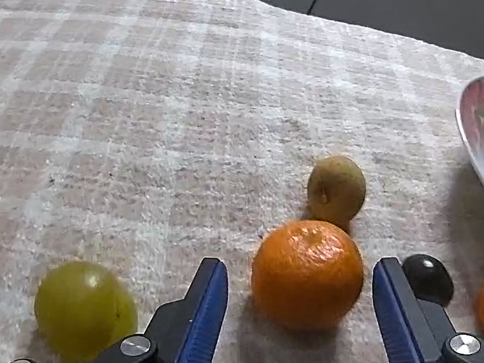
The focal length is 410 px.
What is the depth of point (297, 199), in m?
0.178
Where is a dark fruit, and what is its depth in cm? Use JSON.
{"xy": [431, 277], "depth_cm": 14.5}
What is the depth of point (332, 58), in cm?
26.8
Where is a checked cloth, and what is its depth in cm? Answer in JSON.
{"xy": [111, 95], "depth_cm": 18.9}
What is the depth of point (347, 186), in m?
0.164
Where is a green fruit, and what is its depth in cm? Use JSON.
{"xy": [85, 311], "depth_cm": 9.7}
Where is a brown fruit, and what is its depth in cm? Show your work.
Pixel: (337, 189)
Edge pixels: (308, 181), (364, 199)
Span in pixels = √((364 - 308)² + (199 - 181)²) = 59 px
True span ≈ 2.5 cm
Distance = focal length × true span / span in pixels = 410 × 2.5 / 59 = 17.4 cm
